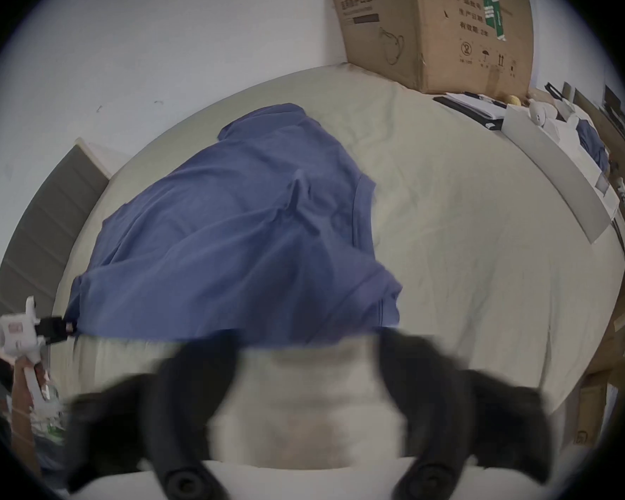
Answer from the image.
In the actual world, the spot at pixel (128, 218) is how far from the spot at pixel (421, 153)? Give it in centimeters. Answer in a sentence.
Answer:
The Euclidean distance from the spot at pixel (128, 218) to the spot at pixel (421, 153) measures 55.1 centimeters.
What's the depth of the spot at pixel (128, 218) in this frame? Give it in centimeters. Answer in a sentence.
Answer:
The camera is separated from the spot at pixel (128, 218) by 30.8 centimeters.
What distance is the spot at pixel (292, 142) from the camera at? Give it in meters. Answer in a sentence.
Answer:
Along the camera's viewing axis, the spot at pixel (292, 142) is 0.260 meters out.
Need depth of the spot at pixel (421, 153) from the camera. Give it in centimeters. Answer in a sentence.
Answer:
Relative to the camera, the spot at pixel (421, 153) sits at a depth of 22.2 centimeters.
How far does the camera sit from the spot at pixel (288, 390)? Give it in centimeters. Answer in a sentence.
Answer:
From the lens, the spot at pixel (288, 390) is about 12.7 centimeters away.
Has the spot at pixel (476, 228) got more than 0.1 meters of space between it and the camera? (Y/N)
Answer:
Y.
